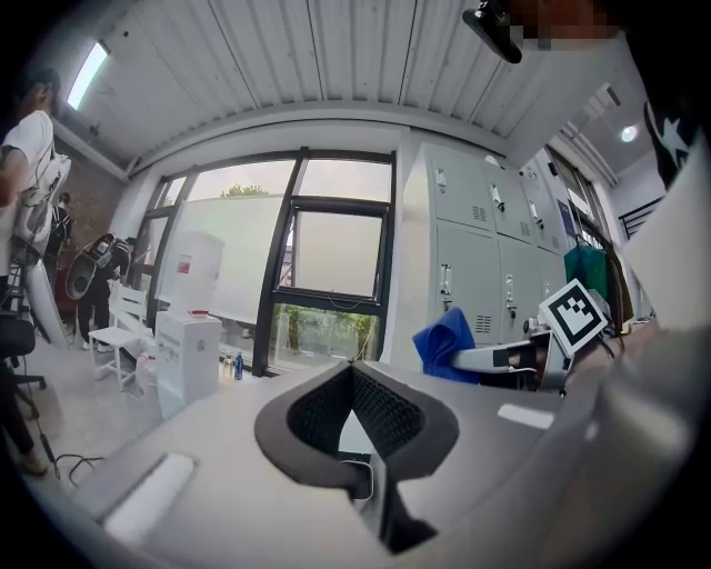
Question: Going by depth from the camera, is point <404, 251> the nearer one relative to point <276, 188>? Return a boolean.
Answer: True

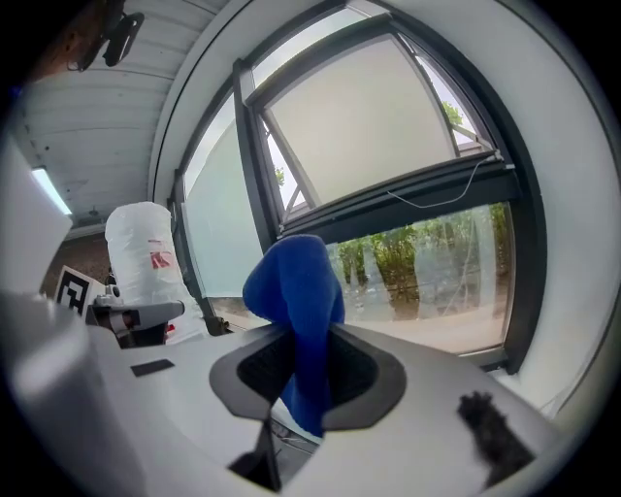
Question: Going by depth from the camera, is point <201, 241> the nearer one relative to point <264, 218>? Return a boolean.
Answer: False

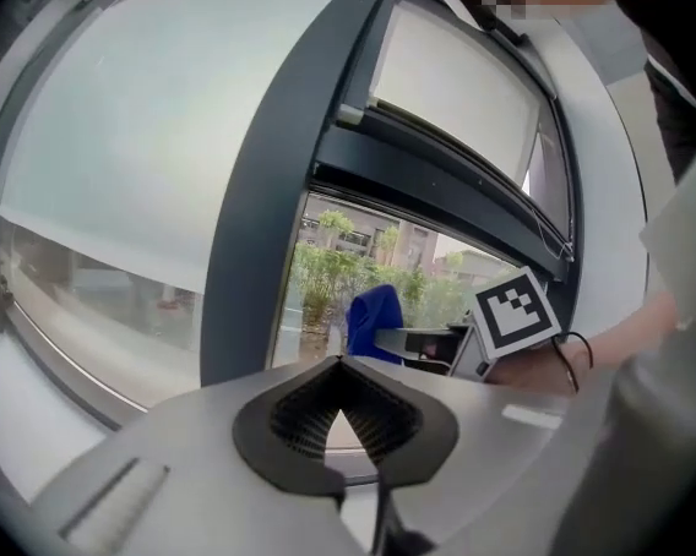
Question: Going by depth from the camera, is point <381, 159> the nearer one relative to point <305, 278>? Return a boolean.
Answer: True

